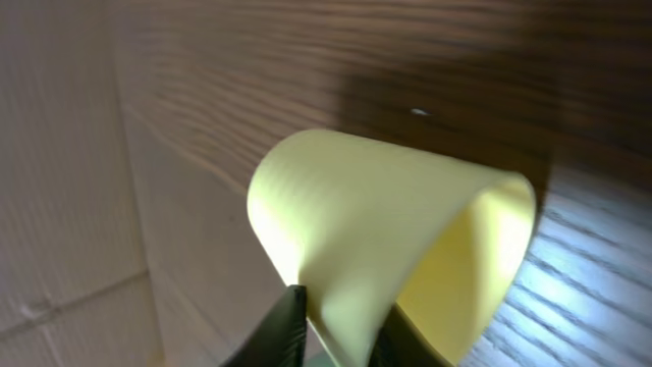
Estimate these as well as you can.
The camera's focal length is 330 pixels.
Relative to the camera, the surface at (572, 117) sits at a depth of 10 centimetres.
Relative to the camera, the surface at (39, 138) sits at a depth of 34 centimetres.
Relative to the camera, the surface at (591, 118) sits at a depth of 10 centimetres.
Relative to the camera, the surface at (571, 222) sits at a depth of 11 centimetres.
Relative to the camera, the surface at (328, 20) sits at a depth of 16 centimetres.
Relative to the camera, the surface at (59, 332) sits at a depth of 44 centimetres.
